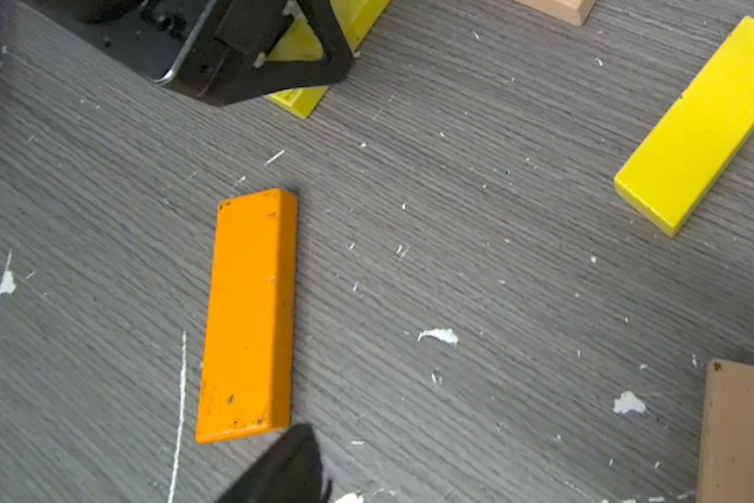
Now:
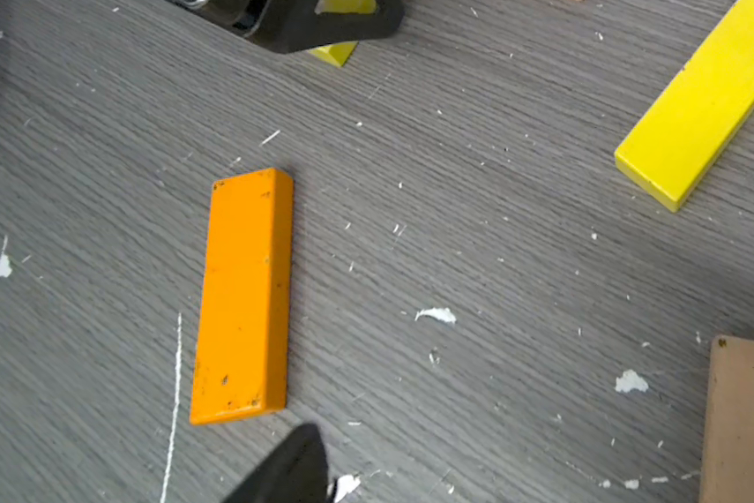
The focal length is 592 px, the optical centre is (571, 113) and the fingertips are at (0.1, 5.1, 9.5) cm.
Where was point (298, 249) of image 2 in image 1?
[303, 269]
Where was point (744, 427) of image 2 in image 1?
[739, 449]
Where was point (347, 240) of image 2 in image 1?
[350, 260]
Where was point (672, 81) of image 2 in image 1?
[670, 109]
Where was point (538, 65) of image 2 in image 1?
[539, 90]
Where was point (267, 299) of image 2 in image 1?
[272, 319]
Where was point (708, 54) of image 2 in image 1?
[705, 83]
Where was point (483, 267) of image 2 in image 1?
[485, 289]
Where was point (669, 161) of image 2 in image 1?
[667, 186]
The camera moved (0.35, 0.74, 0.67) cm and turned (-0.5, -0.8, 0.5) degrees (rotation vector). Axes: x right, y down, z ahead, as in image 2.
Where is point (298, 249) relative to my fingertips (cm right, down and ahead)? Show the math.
Same point in image 1: (303, 269)
Lens distortion: small, but non-square pixels can throw off triangulation
Depth by eye ≈ 24.7 cm
Right of the camera ≈ -11.3 cm
Down from the camera ≈ 5.3 cm
From the fingertips = (right, down, depth) - fingertips = (-11.3, 5.3, 24.7) - (0.1, 5.1, 9.5) = (-11.4, 0.2, 15.2) cm
Between the fingers? no
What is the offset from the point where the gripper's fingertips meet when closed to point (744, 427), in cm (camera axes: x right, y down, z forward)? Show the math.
Same point in image 1: (739, 449)
Lens distortion: small, but non-square pixels can throw off triangulation
Depth by eye ≈ 17.9 cm
Right of the camera ≈ 5.3 cm
Down from the camera ≈ 8.9 cm
From the fingertips = (right, down, depth) - fingertips = (5.3, 8.9, 17.9) - (0.1, 5.1, 9.5) = (5.2, 3.8, 8.4) cm
Between the fingers? no
